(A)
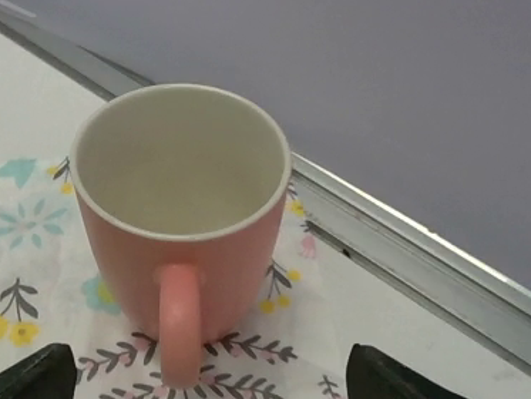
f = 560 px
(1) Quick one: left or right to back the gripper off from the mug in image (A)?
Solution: Right.
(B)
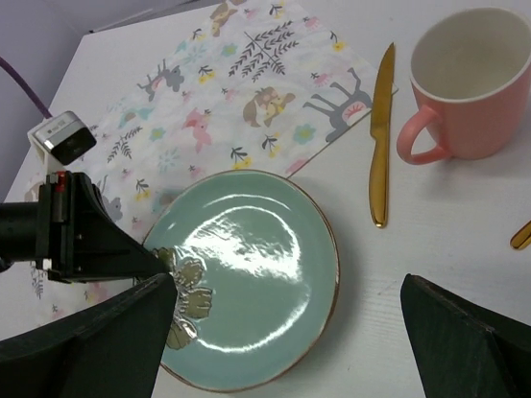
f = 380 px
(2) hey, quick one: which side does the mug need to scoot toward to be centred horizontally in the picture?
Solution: Left.
